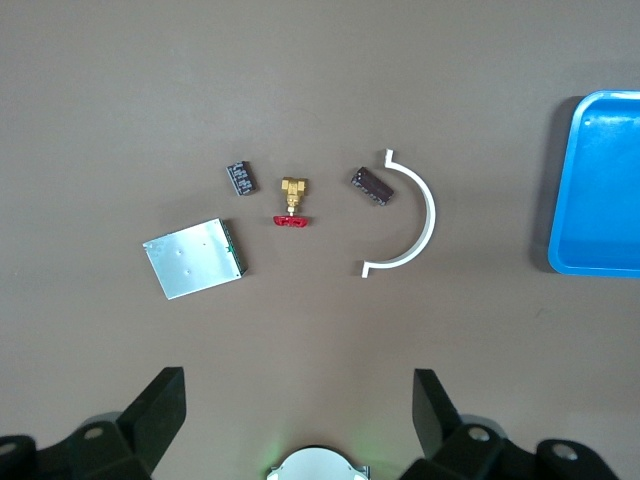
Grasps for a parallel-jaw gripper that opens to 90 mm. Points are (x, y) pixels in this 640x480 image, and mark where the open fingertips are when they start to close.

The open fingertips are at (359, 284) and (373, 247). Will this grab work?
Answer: Yes

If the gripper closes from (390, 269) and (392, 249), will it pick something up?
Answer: Yes

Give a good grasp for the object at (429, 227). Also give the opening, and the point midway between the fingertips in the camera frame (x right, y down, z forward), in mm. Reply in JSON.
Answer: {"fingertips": [[417, 222], [437, 225]], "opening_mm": 31, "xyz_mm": [161, -32, 600]}

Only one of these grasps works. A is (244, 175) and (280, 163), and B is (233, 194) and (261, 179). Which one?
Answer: B

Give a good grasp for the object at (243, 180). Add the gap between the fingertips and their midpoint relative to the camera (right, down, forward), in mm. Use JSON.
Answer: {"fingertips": [[230, 183], [257, 172]], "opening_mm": 46, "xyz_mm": [-122, -102, 596]}

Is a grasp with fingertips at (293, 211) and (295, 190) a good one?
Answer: No

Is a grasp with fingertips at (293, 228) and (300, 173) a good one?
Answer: Yes

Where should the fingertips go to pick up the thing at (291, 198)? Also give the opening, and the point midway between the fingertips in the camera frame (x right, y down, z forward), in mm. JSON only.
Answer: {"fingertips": [[281, 199], [306, 202]], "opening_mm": 39, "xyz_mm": [-45, -66, 597]}

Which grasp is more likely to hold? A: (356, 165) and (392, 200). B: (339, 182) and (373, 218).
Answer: A

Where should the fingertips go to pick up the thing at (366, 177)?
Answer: [[361, 198], [382, 172]]

